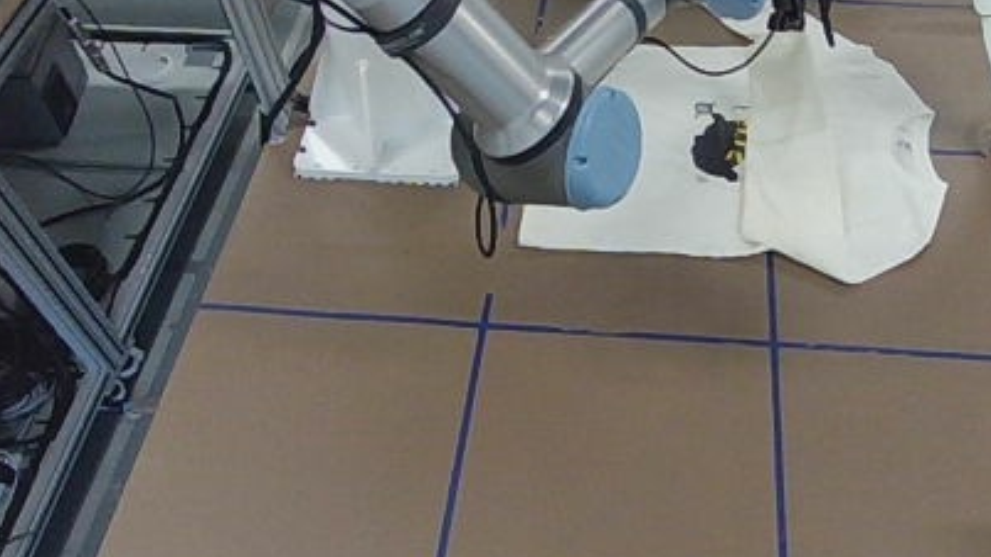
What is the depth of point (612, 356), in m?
1.231
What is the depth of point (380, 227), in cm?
136.3
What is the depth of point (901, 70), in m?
1.585
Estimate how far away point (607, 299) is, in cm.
129.0
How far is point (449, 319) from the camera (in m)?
1.266
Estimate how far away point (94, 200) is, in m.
2.428
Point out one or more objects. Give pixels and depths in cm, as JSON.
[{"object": "aluminium frame equipment rack", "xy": [13, 277], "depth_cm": 181.6}]
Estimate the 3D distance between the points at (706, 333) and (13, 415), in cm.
161.3
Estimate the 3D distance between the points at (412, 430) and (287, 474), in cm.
16.1
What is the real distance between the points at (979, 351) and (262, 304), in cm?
99.2
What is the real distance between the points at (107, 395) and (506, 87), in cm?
173.1
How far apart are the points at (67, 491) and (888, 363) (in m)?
1.762
